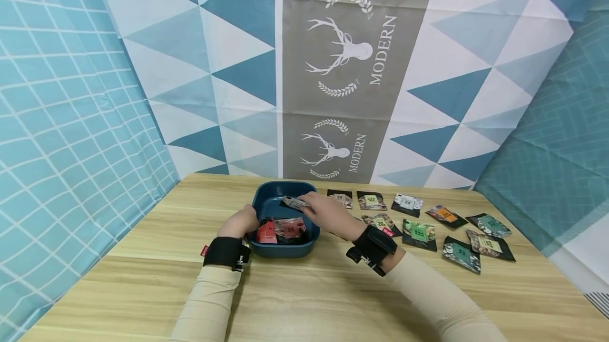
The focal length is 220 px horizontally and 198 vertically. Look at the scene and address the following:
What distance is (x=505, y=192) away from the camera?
65.4 cm

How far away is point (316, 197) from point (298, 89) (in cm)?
32.7

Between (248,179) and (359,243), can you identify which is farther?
(248,179)

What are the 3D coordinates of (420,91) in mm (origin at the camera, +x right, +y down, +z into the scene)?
(277, -220, 552)

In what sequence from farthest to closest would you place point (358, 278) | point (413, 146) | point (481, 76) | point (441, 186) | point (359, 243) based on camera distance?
point (441, 186) → point (413, 146) → point (481, 76) → point (358, 278) → point (359, 243)

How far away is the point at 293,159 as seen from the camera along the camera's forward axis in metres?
0.715

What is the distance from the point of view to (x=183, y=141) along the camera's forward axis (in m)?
0.673

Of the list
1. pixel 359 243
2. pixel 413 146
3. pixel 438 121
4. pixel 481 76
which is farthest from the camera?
pixel 413 146

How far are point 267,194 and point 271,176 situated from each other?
158mm

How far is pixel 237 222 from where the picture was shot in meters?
0.407

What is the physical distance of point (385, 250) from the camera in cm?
35.1

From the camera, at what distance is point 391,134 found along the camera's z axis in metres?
0.638

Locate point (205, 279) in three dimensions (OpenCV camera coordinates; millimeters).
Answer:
(-160, 186, 340)

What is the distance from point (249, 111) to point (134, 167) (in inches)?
13.18

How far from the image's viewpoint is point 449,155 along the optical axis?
66.3 centimetres

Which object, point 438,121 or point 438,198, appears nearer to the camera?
point 438,121

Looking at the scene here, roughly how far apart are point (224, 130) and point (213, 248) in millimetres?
408

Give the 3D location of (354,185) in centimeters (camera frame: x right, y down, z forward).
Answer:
(15.2, 5.7, 74.3)

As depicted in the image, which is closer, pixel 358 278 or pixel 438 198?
pixel 358 278

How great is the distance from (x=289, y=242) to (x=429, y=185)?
0.513m

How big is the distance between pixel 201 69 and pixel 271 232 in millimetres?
491

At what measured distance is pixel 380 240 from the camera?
35.8cm

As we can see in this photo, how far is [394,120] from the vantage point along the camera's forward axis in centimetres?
61.1
